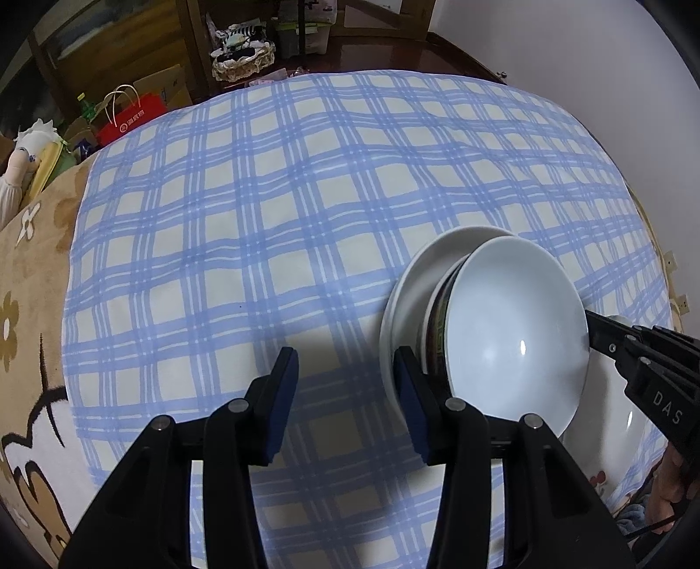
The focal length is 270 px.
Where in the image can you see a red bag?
[131, 118]

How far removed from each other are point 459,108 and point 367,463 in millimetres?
385

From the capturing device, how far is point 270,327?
0.554ft

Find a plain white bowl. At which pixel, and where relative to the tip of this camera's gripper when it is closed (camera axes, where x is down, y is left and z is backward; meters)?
[516, 332], offset (-0.004, -0.109, -0.016)

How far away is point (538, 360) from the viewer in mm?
137

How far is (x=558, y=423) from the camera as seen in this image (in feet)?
0.347

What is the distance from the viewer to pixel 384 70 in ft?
0.930

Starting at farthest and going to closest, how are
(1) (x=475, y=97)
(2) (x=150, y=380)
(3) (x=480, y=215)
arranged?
(1) (x=475, y=97)
(3) (x=480, y=215)
(2) (x=150, y=380)

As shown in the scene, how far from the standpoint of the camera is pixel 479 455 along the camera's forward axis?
5.3 centimetres

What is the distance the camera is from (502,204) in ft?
0.683

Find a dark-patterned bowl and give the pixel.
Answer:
(435, 336)

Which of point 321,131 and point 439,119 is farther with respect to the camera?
point 439,119

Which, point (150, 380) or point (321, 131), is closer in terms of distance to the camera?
point (150, 380)

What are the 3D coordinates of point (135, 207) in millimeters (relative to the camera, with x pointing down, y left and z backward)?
(-74, 203, -193)

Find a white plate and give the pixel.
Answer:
[404,302]

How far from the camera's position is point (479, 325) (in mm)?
150

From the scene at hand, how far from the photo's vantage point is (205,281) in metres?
0.177

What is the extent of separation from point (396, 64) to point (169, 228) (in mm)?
1606

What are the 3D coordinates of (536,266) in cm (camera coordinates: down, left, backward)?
(-1.1, -11.3, -13.1)

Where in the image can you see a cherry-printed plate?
(613, 419)

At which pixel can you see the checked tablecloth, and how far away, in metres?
(306, 209), 0.202 metres

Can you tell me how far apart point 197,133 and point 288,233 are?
17.9cm

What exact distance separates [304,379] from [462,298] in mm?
107
